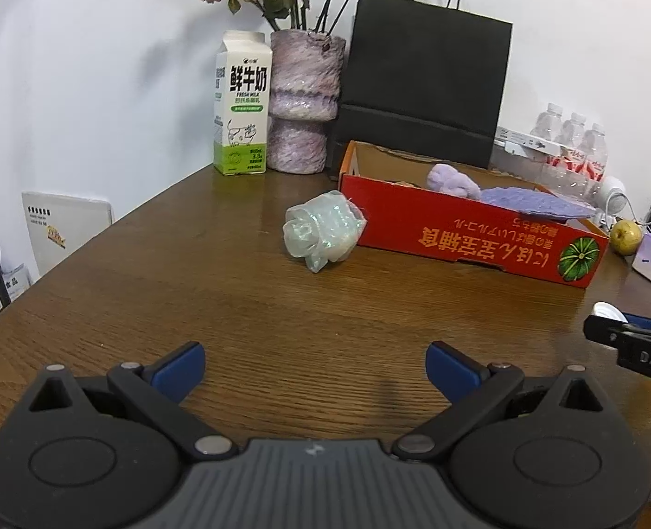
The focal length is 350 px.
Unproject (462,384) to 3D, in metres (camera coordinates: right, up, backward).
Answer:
(0.046, -0.040, -0.105)

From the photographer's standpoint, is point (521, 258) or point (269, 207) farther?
point (269, 207)

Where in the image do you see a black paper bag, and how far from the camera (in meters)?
(424, 84), 0.466 meters

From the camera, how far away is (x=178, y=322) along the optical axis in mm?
217

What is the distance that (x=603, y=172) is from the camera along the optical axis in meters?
0.52

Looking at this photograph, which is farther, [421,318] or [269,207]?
[269,207]

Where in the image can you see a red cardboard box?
(480, 237)

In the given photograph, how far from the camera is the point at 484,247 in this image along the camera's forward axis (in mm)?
329

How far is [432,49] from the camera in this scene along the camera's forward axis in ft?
1.44

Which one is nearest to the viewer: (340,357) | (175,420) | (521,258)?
(175,420)

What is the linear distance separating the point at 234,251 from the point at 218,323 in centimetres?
10.2

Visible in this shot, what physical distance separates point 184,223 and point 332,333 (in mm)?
214

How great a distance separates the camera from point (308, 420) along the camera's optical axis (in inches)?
6.54

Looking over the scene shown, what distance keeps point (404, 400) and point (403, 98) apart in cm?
45.4

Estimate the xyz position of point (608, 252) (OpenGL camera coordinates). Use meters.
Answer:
(0.520, 0.020, -0.478)

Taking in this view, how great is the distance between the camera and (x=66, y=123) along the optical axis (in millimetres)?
660

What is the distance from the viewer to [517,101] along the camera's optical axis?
542 millimetres

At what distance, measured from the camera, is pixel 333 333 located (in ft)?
0.76

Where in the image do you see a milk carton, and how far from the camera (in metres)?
[241,103], 0.466 metres

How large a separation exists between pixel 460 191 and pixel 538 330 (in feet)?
0.54
